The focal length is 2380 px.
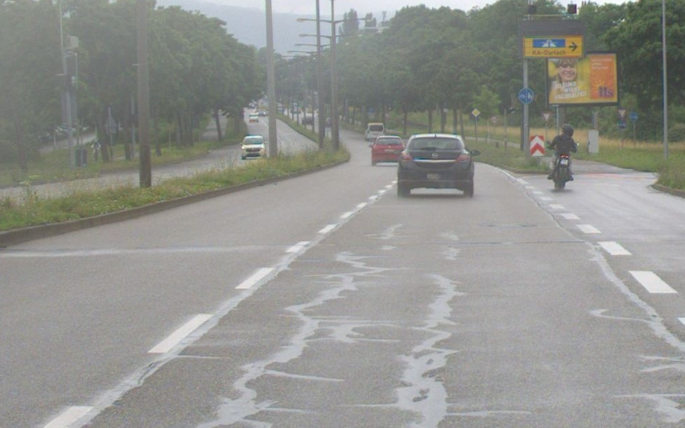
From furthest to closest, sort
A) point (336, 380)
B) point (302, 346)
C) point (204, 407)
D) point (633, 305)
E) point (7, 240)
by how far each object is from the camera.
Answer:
point (7, 240), point (633, 305), point (302, 346), point (336, 380), point (204, 407)

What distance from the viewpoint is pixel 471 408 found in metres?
12.6

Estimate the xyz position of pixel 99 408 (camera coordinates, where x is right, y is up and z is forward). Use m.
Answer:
(-1.26, -1.00, 12.53)

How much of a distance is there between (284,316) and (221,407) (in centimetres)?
563

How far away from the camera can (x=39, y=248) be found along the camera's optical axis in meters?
27.3

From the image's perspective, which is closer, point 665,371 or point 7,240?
point 665,371

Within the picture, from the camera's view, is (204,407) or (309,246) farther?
(309,246)

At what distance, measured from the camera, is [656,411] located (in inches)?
498

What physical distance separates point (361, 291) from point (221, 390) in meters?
7.55

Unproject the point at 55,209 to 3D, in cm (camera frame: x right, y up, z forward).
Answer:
(-378, 7, 3172)

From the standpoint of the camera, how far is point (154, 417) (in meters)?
12.2

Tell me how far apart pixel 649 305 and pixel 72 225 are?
1368 centimetres

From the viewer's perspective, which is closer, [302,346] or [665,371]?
[665,371]

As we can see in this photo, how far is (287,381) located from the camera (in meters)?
13.8

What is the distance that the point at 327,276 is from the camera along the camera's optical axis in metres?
22.8

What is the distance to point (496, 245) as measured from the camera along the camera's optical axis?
1104 inches

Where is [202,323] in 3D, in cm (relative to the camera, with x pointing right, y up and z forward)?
(-102, -80, 1749)

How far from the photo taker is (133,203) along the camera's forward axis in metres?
38.3

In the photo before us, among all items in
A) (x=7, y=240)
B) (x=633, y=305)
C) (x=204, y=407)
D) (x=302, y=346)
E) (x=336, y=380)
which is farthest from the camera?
(x=7, y=240)

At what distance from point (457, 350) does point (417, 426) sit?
12.9 ft

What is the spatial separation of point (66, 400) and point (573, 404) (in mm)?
2704

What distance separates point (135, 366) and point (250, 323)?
331cm

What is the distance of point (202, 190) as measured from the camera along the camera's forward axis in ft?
155
